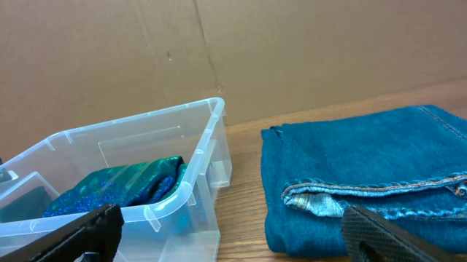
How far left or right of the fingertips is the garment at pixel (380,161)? Right 18.9 cm
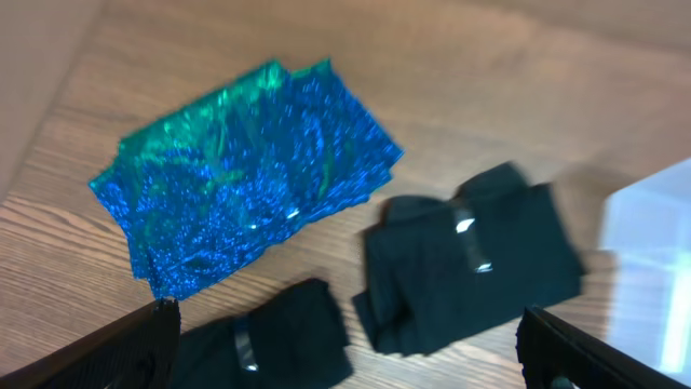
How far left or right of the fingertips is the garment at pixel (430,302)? Right 7.5 cm
